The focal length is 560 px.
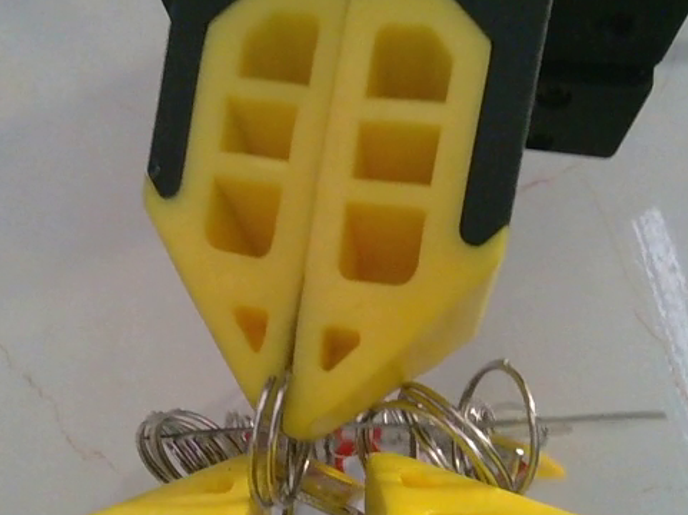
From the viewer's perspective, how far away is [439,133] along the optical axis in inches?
2.93

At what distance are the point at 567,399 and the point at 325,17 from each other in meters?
0.220

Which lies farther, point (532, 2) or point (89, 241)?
point (89, 241)

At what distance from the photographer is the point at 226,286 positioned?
0.253 ft

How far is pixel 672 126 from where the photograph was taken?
29.1 centimetres

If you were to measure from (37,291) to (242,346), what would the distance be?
29.4 cm

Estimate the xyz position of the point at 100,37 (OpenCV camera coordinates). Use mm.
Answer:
(-173, -156, 391)

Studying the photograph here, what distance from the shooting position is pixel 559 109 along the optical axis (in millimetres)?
117

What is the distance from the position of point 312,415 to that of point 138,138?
318 mm

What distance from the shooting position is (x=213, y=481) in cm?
8.0

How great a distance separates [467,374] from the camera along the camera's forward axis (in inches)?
10.26

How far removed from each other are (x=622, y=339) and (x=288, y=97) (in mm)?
228

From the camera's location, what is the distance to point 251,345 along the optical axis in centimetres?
7.6

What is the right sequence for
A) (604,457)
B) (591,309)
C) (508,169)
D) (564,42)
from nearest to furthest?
(508,169)
(564,42)
(604,457)
(591,309)

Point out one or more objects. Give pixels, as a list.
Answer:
- thin silvery ring (271, 437)

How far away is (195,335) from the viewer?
291mm

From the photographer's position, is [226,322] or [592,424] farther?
[592,424]

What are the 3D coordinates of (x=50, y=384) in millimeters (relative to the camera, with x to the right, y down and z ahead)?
(-160, 69, 294)
